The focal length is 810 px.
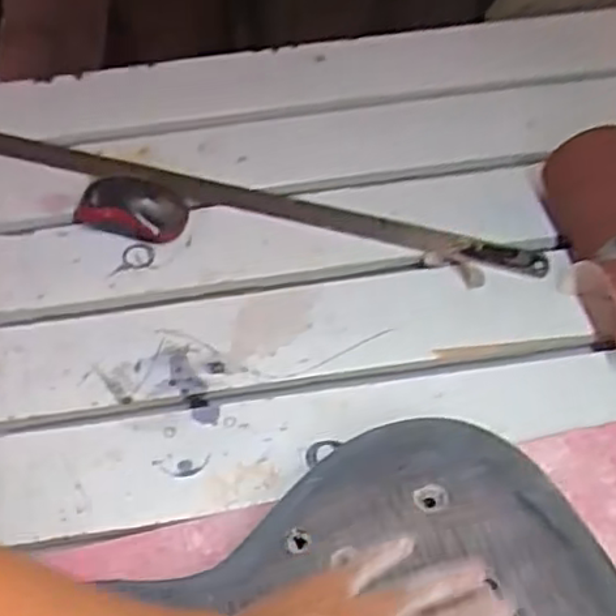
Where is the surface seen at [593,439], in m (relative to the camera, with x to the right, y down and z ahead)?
(0.204, 0.097, 0.613)

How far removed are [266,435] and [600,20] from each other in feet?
1.972

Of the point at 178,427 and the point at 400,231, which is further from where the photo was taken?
the point at 400,231

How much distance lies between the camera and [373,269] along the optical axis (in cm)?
71.0

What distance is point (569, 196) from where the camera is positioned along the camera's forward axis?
0.730m

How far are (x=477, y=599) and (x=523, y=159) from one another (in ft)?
1.409

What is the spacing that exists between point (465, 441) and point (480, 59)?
0.463 meters

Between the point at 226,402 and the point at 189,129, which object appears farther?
the point at 189,129

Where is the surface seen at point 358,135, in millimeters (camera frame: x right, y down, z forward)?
(44, -163, 800)

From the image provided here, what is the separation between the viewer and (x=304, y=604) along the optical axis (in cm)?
44.9

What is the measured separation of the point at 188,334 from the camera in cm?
65.3

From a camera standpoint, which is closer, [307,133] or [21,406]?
[21,406]

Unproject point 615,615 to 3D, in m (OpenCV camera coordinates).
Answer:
(0.179, 0.183, 0.492)

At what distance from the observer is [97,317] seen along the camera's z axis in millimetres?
666

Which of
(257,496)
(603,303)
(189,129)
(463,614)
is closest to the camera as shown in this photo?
(463,614)

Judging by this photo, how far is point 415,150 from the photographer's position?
2.575 feet

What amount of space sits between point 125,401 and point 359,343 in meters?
0.191

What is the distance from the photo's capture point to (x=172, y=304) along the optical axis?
68.0cm

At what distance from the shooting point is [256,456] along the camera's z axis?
59.4cm

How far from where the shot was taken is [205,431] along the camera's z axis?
1.986 feet

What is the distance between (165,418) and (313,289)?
17.5 cm

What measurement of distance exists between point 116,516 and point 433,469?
22.3 cm

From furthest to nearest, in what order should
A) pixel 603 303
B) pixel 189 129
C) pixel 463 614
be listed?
pixel 189 129 → pixel 603 303 → pixel 463 614
